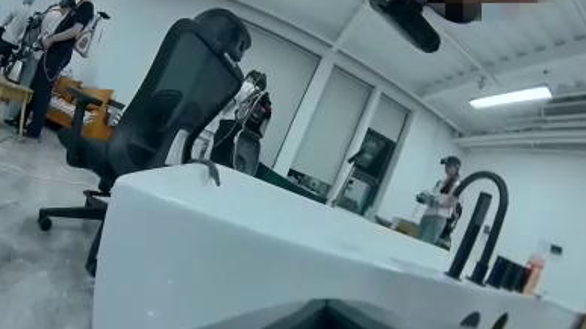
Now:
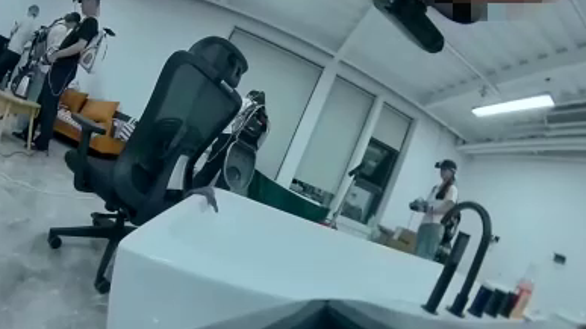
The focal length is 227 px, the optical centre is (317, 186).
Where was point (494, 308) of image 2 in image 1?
[509, 281]
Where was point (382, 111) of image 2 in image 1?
[379, 102]
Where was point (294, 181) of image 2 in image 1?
[290, 171]
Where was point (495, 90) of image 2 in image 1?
[493, 81]
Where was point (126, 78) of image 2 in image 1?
[120, 66]
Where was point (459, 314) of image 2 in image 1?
[480, 283]
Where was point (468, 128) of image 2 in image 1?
[465, 120]
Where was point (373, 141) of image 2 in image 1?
[370, 132]
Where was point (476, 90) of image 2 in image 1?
[474, 81]
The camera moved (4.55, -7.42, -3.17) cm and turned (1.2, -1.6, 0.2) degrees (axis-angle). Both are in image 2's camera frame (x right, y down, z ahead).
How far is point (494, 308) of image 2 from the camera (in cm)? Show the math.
Same point in image 1: (509, 281)
Lens distortion: too large to triangulate
Depth by eye ≈ 51.8 cm
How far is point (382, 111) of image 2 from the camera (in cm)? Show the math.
Same point in image 1: (379, 102)
Lens distortion: small
With the camera's turn undone = (379, 102) rotated by (-1.2, 1.6, -0.2) degrees = (385, 106)
Parallax in y = 106 - 111 = -5 px, too small to triangulate
Depth by eye ≈ 368.2 cm
